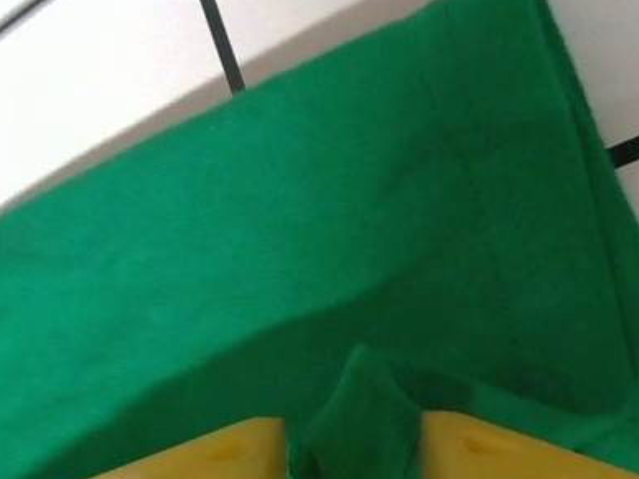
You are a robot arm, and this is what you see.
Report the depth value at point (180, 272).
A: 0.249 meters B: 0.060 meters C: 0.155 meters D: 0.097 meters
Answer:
C
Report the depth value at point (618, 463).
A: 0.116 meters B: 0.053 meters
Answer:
A
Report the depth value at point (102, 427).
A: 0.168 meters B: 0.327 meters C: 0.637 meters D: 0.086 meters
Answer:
A
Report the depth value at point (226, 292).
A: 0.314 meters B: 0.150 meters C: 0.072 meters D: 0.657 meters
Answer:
B
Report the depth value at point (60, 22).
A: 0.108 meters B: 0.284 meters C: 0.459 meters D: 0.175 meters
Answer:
D
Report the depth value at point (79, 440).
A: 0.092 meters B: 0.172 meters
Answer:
B
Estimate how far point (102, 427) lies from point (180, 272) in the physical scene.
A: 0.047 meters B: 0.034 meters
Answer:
A
